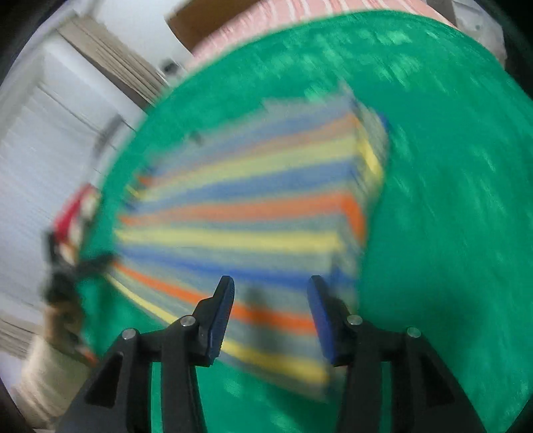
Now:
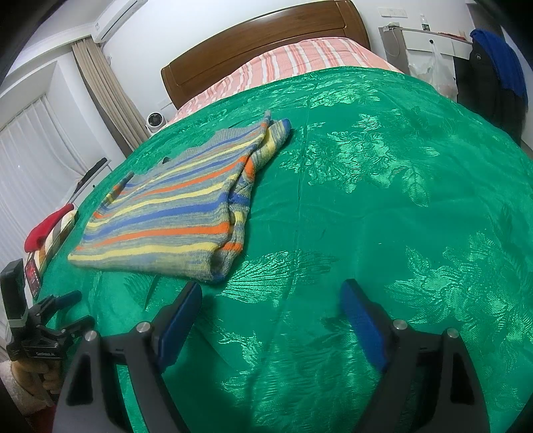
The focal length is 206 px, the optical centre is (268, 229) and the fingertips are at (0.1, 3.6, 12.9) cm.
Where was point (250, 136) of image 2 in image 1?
[334, 131]
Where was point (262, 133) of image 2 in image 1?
[354, 135]
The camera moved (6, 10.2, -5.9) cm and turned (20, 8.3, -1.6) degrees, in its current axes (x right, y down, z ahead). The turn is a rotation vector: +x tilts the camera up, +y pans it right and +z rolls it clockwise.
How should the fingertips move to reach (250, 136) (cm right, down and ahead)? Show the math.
Match in image 1: (334, 131)
Lens distortion: large, but it has little effect on this depth
With the camera's turn undone = (334, 131) rotated by (-20, -8.3, 1.6) degrees = (299, 212)
Parallax in y = 212 - 136 = 76 px
Pixels from centre = 212 - 229 = -17 px
Depth = (focal length * move down - pixels from centre * move ahead) / parallax = (206 * 10.2 - (-17) * (-5.9)) / 76 = (2101.2 - 100.3) / 76 = 2000.9 / 76 = 26.3 cm
Right of the camera ~ -2.6 cm
Down from the camera ~ -12.8 cm
Offset = (right, down, depth) - fingertips = (-2.6, -12.8, 26.3) - (0.1, 3.6, 12.9) = (-2.7, -16.4, 13.4) cm
Between the fingers? no
